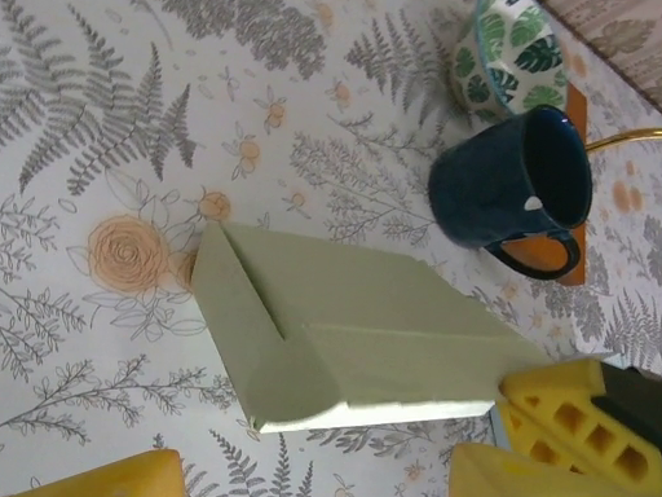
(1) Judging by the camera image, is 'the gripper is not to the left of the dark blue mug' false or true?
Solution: false
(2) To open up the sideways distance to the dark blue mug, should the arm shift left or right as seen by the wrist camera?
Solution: left
